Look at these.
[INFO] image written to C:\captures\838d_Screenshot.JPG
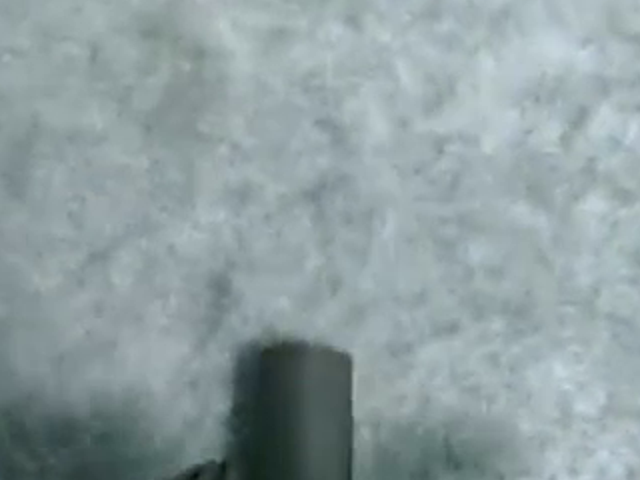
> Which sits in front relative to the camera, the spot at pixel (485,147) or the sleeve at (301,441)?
sleeve at (301,441)
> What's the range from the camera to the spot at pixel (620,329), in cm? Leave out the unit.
17.0
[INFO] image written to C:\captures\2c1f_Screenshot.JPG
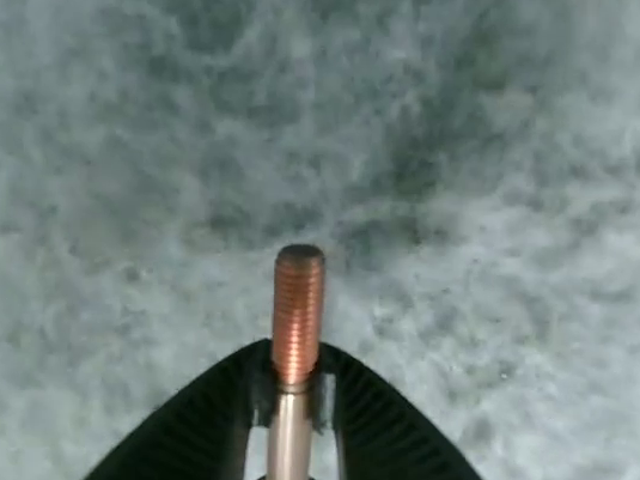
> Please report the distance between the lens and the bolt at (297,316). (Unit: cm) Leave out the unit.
10.9
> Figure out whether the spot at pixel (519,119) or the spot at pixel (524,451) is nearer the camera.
spot at pixel (519,119)
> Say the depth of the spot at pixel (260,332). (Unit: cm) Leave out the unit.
13.9
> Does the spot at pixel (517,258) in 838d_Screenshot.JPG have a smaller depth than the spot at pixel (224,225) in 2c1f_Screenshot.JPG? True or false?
False.
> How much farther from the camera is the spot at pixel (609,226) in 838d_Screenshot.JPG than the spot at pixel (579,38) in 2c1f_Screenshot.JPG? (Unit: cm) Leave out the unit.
6.1
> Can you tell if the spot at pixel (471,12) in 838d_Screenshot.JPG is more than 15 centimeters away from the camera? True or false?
True.
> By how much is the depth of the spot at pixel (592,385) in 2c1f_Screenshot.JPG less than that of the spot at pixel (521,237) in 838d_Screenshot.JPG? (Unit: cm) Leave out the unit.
3.3
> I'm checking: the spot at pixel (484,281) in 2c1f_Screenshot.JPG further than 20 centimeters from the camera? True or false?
False.
